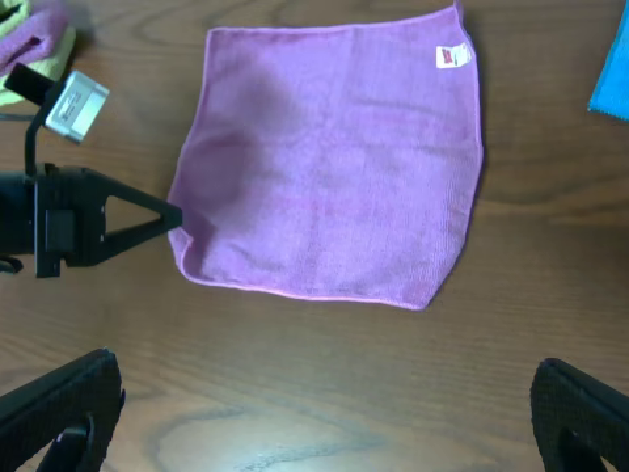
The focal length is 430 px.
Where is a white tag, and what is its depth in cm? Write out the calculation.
Pixel: (451, 57)
Edges: (437, 58), (471, 54)
Apparent size = √((471 − 437)² + (58 − 54)²) = 34 px
Actual size ≈ 3.0 cm
Distance = focal length × actual size / apparent size = 430 × 3.0 / 34 = 37.9 cm
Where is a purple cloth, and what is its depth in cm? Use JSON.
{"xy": [26, 46], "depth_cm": 53.6}
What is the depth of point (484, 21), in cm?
41.0
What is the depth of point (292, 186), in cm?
40.1
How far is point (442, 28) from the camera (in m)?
0.411
